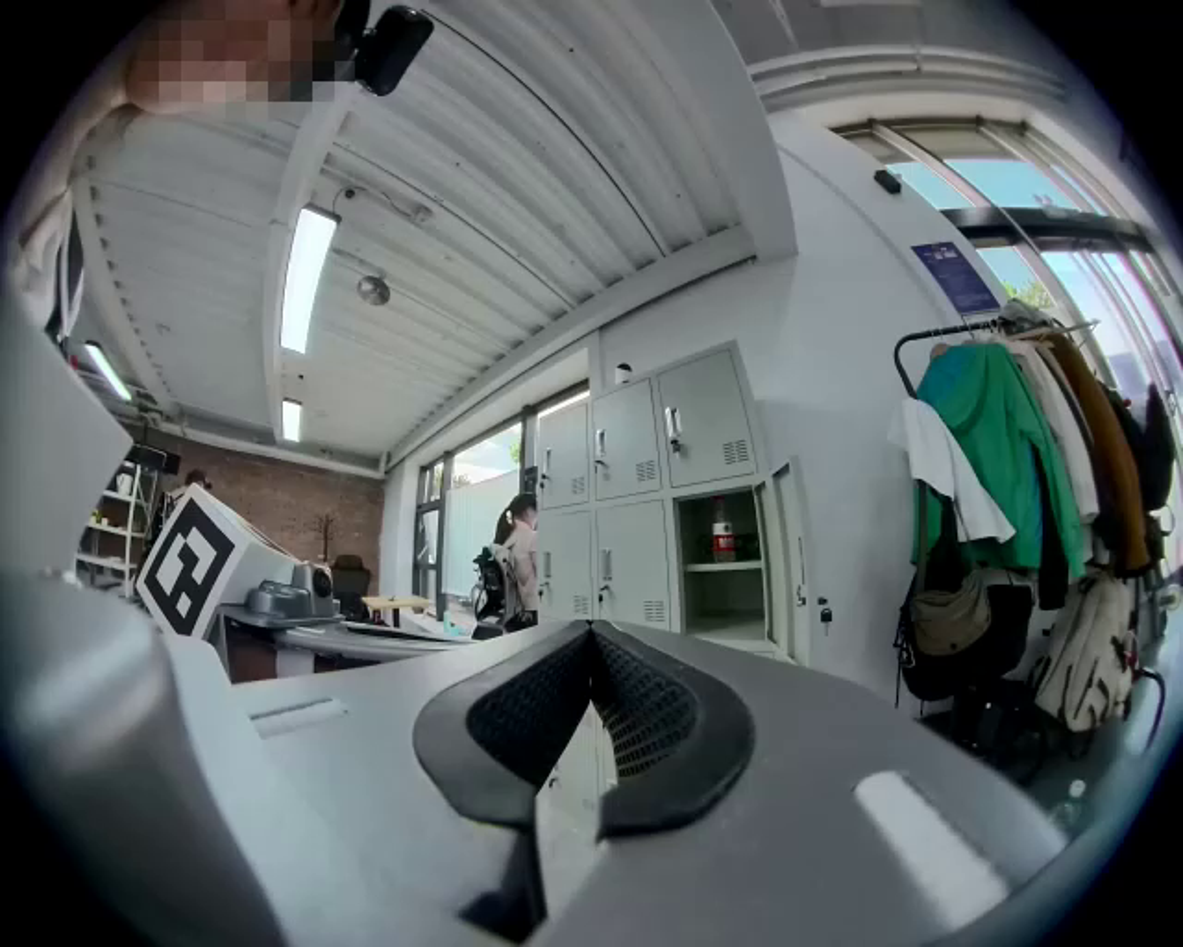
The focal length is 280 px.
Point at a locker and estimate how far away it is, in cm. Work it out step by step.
Location: (708, 435)
Opposite edges: (665, 425), (743, 411)
Size in the image = sqrt((743 - 665)^2 + (425 - 411)^2) = 79 px
Real size: about 24.6 cm
Depth = focal length * real size / size in the image = 280 * 24.6 / 79 = 87.2 cm
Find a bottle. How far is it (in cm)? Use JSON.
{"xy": [721, 531], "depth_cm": 81.3}
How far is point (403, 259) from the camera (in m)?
1.20
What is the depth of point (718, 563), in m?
0.77
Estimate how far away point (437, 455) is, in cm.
324.7
